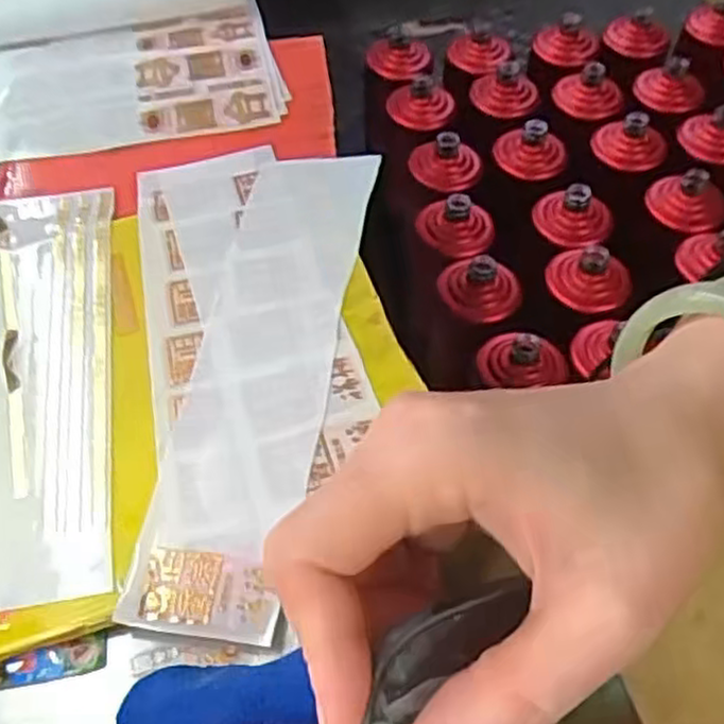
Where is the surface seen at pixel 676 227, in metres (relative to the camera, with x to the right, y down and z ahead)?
(0.330, -0.139, 0.839)

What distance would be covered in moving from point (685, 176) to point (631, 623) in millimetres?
769

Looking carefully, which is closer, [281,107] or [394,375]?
[394,375]

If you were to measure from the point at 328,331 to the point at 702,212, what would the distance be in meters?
0.574

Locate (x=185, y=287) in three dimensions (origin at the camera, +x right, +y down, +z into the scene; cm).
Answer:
(-9.9, -4.1, 43.8)

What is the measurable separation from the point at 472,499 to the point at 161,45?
1.744ft

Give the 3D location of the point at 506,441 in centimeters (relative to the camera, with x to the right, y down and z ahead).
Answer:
(3.3, 1.8, 17.5)

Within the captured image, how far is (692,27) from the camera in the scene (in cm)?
109.6

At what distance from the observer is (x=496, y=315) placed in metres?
0.758

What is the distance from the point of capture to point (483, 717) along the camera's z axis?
16.7 centimetres

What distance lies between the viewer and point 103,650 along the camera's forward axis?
32.5cm

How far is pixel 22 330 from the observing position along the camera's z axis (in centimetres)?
42.7

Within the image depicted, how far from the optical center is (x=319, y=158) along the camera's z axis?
496mm

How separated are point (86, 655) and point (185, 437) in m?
0.110

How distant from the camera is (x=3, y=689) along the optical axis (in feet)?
1.046

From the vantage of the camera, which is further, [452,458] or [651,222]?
[651,222]

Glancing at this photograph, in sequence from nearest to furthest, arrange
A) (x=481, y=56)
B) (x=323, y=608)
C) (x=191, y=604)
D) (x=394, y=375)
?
(x=323, y=608) < (x=191, y=604) < (x=394, y=375) < (x=481, y=56)

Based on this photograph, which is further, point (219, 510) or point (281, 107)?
point (281, 107)

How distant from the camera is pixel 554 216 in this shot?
2.662 ft

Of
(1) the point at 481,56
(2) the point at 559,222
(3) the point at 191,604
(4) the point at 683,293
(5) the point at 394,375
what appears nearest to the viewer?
(4) the point at 683,293

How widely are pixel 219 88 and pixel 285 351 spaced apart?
246 mm

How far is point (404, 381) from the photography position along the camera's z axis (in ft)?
1.270

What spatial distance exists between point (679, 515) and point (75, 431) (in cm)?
30.1
